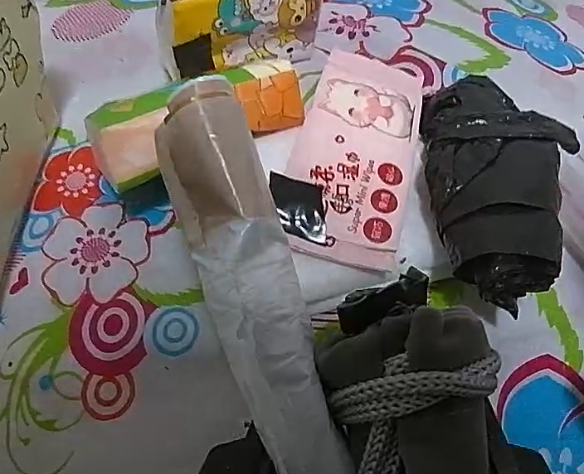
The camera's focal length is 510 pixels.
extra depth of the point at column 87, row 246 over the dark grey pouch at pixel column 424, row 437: 9.2 cm.
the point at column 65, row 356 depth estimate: 14.7 cm.
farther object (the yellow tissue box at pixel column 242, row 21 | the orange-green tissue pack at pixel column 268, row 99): The yellow tissue box.
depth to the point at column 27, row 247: 17.2 cm.
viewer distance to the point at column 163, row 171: 10.7 cm.
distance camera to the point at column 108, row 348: 15.0 cm.
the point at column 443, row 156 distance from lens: 15.7 cm.
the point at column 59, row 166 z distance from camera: 19.8 cm.
